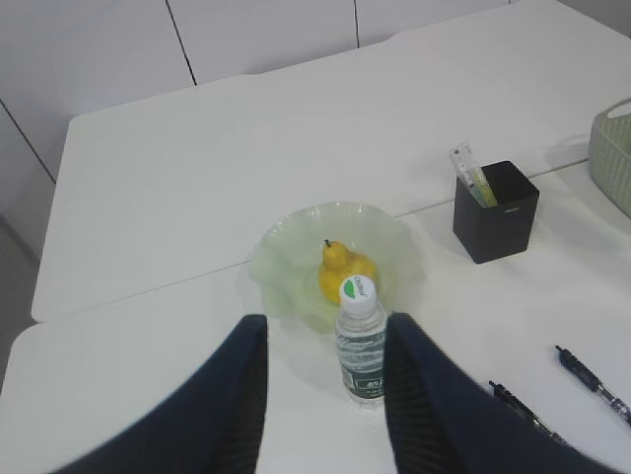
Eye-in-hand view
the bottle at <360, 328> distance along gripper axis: 27.3 cm
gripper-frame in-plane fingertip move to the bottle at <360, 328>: Right by 3.6 cm / down by 17.4 cm
